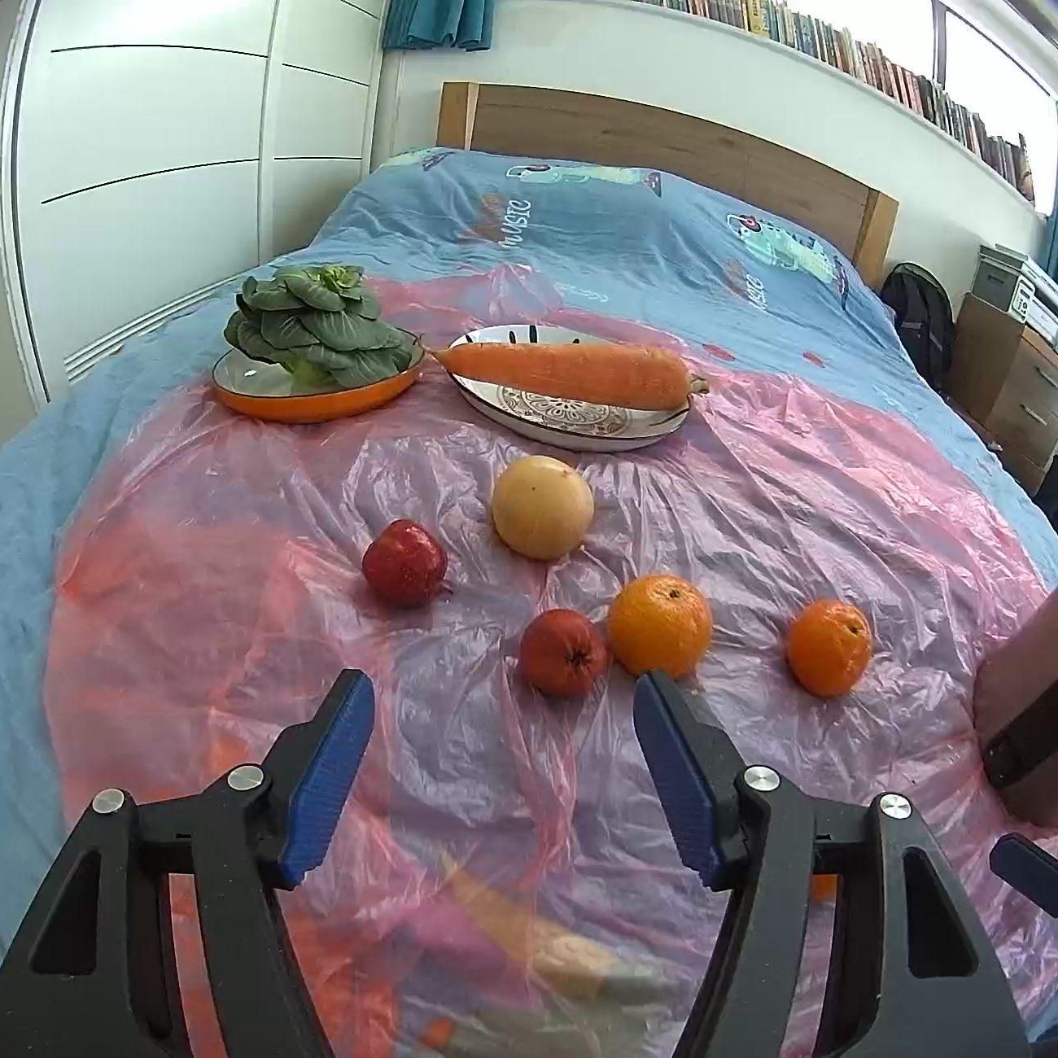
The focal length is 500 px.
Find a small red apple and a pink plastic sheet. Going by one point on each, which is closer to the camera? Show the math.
Small red apple: pixel (561, 651), depth ≈ 17.5 cm
Pink plastic sheet: pixel (783, 487), depth ≈ 29.7 cm
Comparison: 17.5 < 29.7
Closer to the camera: small red apple
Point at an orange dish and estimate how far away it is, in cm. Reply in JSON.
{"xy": [314, 406], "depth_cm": 30.6}
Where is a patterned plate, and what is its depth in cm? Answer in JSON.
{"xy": [574, 419], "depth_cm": 33.1}
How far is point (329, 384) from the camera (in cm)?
34.0
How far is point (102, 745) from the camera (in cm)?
12.7
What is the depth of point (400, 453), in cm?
27.9
